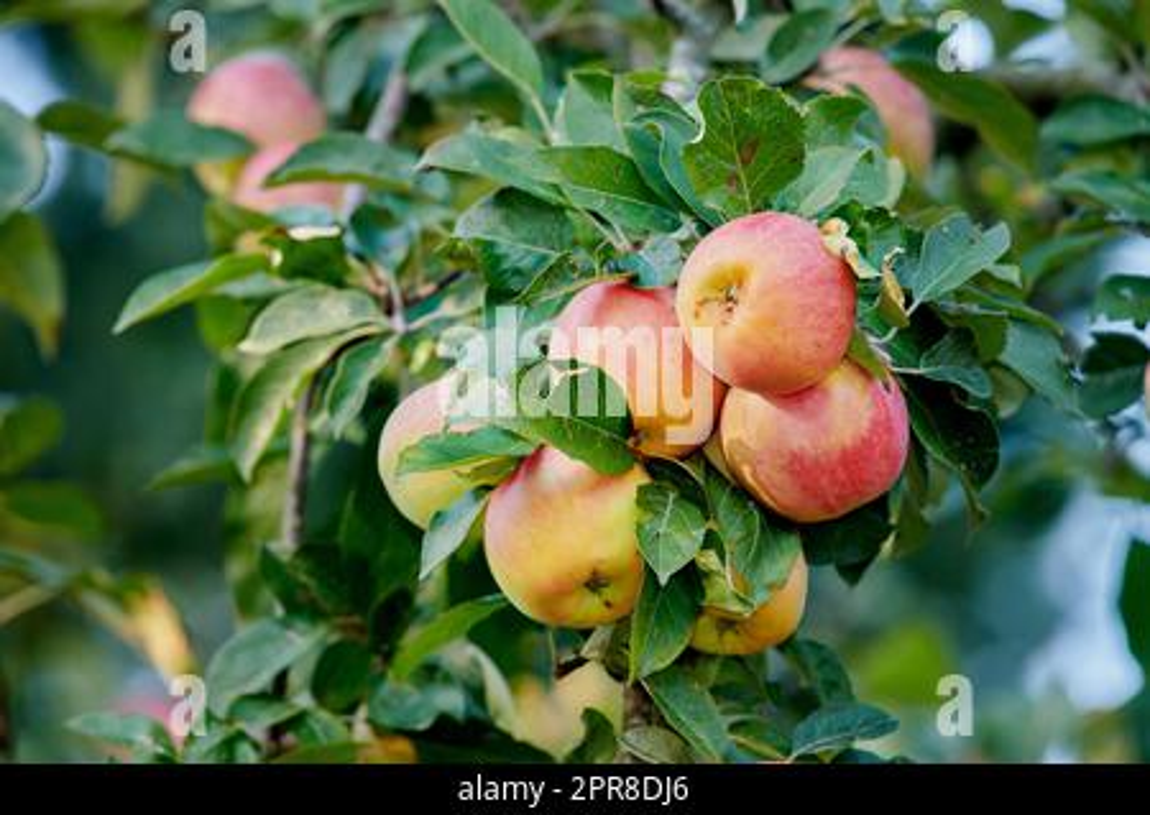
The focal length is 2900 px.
### Say the depth of the green leaf at <277, 394>. (in mm) Answer in a sentence.
From the viewpoint of this photo, the green leaf at <277, 394> is 1299 millimetres away.

### What's the distance from my viewpoint to the ripe red apple at <566, 540>, in mm? Answer in a sentence.
The depth of the ripe red apple at <566, 540> is 1079 millimetres.

### Calculate the distance from the green leaf at <277, 394> to the unripe apple at <819, 443>. (in mm) Answer in a sentence.
The distance separating the green leaf at <277, 394> and the unripe apple at <819, 443> is roughly 317 millimetres.

### Can you measure the spot at pixel <849, 558> to the ripe red apple at <566, 540>, in mm? Answer in a sentence.
The 3D distance between the spot at pixel <849, 558> and the ripe red apple at <566, 540> comes to 142 millimetres.

### What is the distance between the spot at pixel <824, 496> and the spot at pixel <249, 688>, measured point to point, in mm? Answer in a sentence.
The distance from the spot at pixel <824, 496> to the spot at pixel <249, 688> is 313 millimetres.

### Which is farther from the spot the photo was taken from, the spot at pixel <249, 688> or the spot at pixel <824, 496>? Answer in a sentence.
Of the pair the spot at pixel <249, 688> and the spot at pixel <824, 496>, the one farther out is the spot at pixel <249, 688>.

### Work out how far the spot at pixel <11, 136> is from the camera's viewpoint. (in mm) Answer in a sentence.
The scene depth at the spot at pixel <11, 136> is 1513 millimetres.

### For this image, determine the depth of the unripe apple at <819, 443>. (in mm) Answer in a sentence.
The unripe apple at <819, 443> sits 1075 millimetres from the camera.

